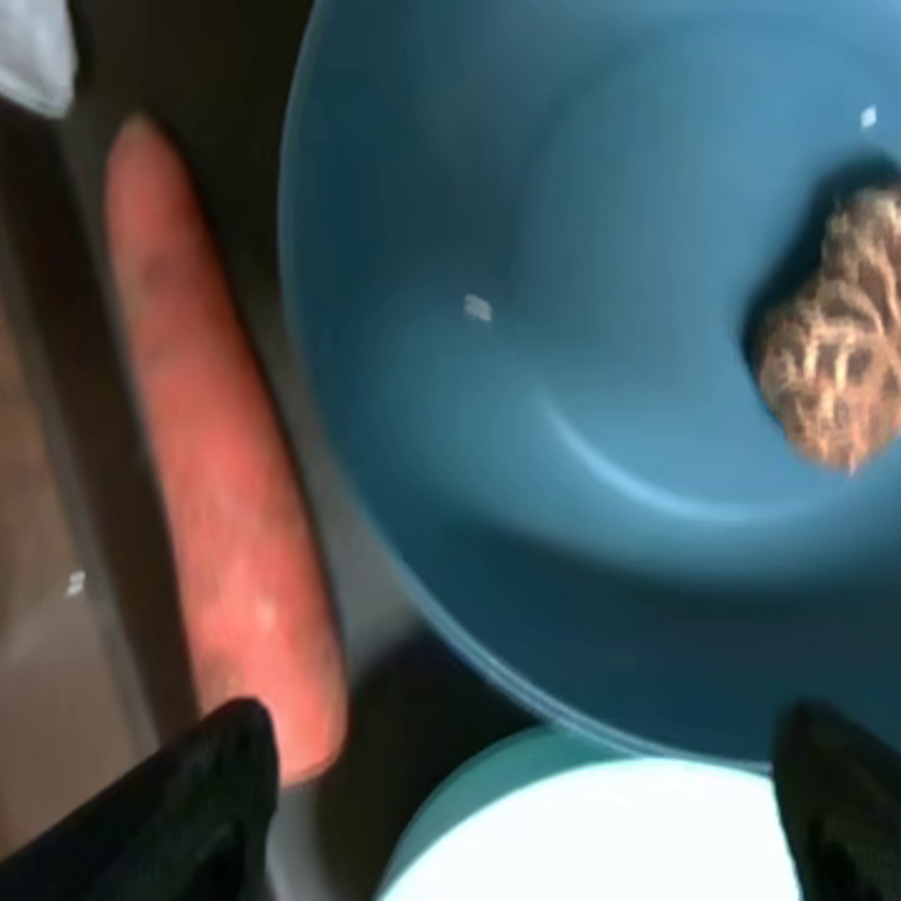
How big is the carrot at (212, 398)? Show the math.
True size ≈ 13.3 cm
Edge pixels: (160, 134), (290, 782)
Apparent size = √((290 − 160)² + (782 − 134)²) = 661 px
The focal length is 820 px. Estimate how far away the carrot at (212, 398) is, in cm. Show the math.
Distance = focal length × true size ÷ apparent size = 820 × 13.3 ÷ 661 = 16.5 cm
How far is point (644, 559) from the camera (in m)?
0.19
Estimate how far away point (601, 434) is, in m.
0.19
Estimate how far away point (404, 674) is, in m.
0.19
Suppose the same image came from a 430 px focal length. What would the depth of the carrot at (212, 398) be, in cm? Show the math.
Distance = focal length × true size ÷ apparent size = 430 × 13.3 ÷ 661 = 8.7 cm
